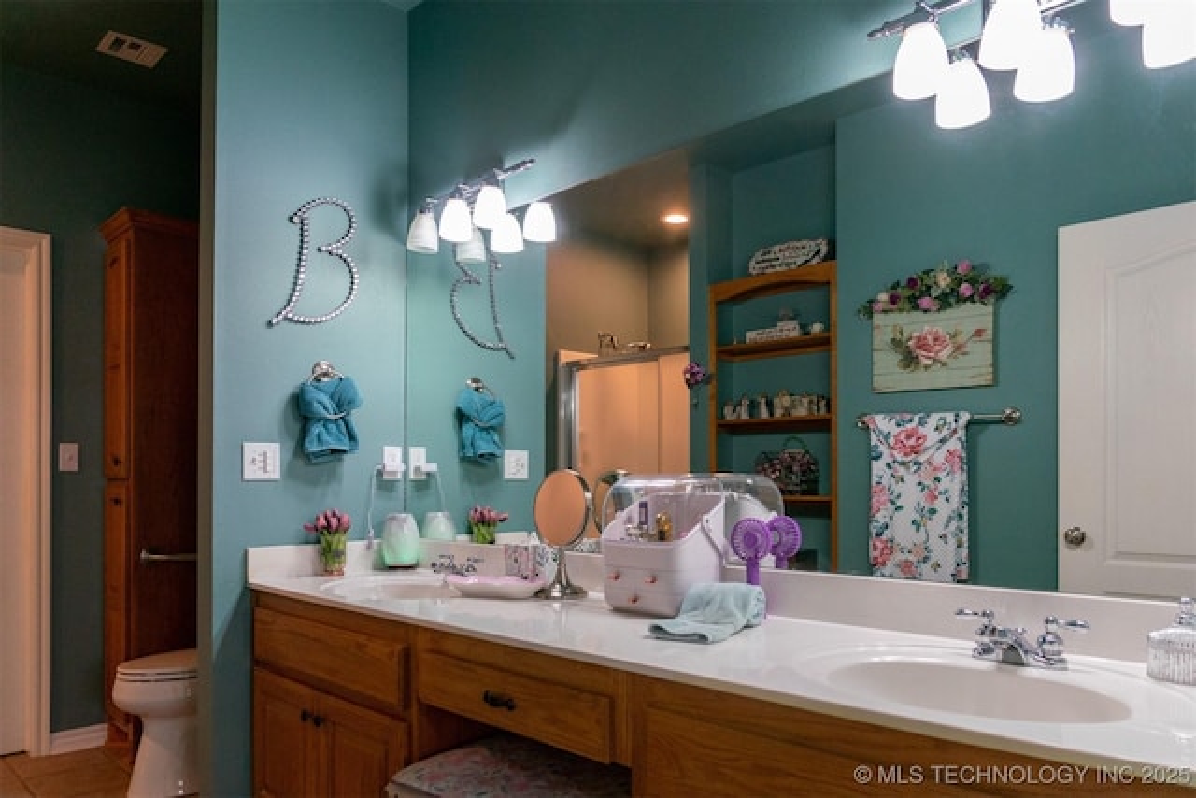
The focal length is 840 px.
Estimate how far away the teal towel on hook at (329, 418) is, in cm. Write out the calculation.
Edges: (326, 378), (326, 458)
True size ≈ 25.0 cm
Size in the image = 458 - 378 = 80 px
Depth = focal length · true size / size in the image = 840 · 25.0 / 80 = 262.5 cm
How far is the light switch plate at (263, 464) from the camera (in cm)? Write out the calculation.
Edges: (241, 461), (280, 461)
True size ≈ 11.8 cm
Size in the image = 280 - 241 = 39 px
Depth = focal length · true size / size in the image = 840 · 11.8 / 39 = 254.2 cm
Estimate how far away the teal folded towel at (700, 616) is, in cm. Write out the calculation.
Edges: (654, 621), (763, 621)
True size ≈ 20.7 cm
Size in the image = 763 - 654 = 109 px
Depth = focal length · true size / size in the image = 840 · 20.7 / 109 = 159.5 cm
